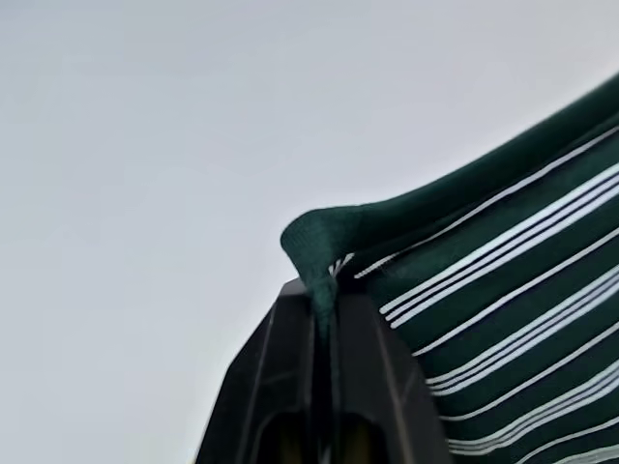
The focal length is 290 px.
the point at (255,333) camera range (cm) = 7
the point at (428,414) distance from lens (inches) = 2
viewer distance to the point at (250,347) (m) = 0.07
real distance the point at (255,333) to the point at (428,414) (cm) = 4
